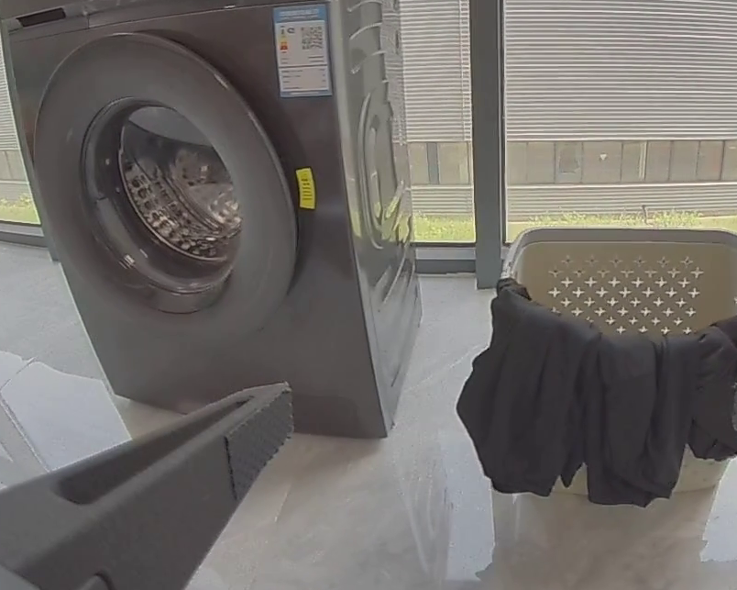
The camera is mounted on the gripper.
How far would I have to move to get from the surface at <428, 158> to the surface at <320, 232> in a straight line?

66.2 cm.

How far away does the surface at <729, 346> sit from the point where this was shot?

45.1 cm.

Guess how far the surface at <320, 232> is from the lens.

65.2 cm.

Find the depth of the surface at <428, 158>.

121.6 cm.

